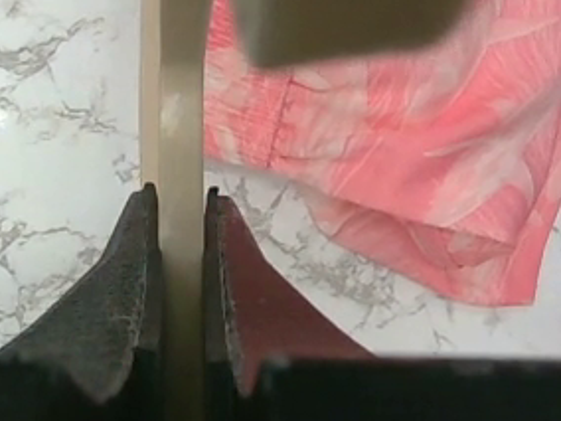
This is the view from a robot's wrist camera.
Prompt: Give me the depth of the spot at pixel <127, 246>. Answer in inches.
Response: 4.5

Prompt: Give me the depth of the spot at pixel <376, 275>. Answer in inches.
Response: 14.9

Prompt: Give me the depth of the spot at pixel <506, 198>. Answer in inches.
Response: 12.9

Prompt: Give me the depth of the spot at pixel <70, 159>. Answer in inches.
Response: 12.5

